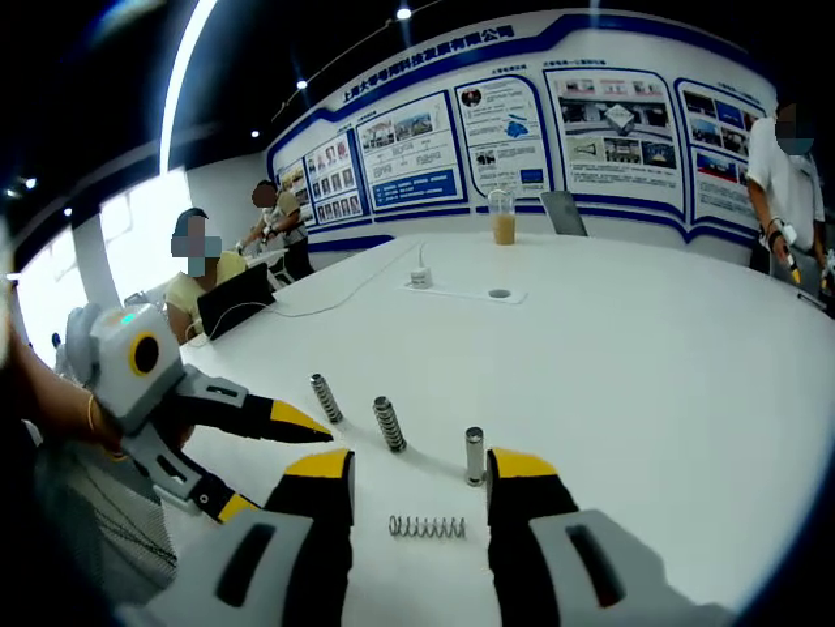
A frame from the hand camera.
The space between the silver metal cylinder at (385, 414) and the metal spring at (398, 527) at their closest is 6.5 cm.
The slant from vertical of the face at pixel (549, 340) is 90 deg.
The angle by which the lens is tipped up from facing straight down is 65 deg.
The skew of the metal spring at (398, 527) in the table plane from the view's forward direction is 77 deg.
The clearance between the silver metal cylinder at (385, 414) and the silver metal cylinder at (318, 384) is 6.9 cm.
